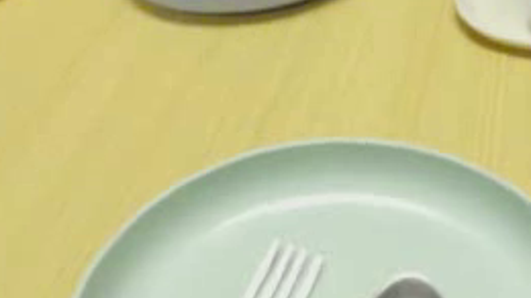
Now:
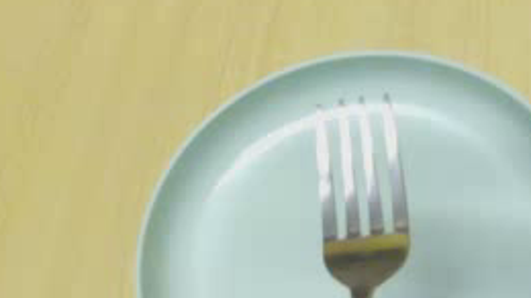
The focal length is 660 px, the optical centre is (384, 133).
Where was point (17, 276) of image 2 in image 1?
out of view
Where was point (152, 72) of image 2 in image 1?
[128, 141]
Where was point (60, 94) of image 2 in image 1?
[25, 147]
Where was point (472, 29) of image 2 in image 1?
[474, 143]
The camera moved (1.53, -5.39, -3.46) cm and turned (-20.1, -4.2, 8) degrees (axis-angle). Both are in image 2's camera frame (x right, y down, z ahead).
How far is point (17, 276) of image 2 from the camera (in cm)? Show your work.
In image 1: out of view, so can't triangulate
Depth ~ 31.0 cm
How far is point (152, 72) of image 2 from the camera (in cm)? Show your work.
In image 1: (128, 141)
Lens distortion: too large to triangulate
Depth ~ 36.3 cm
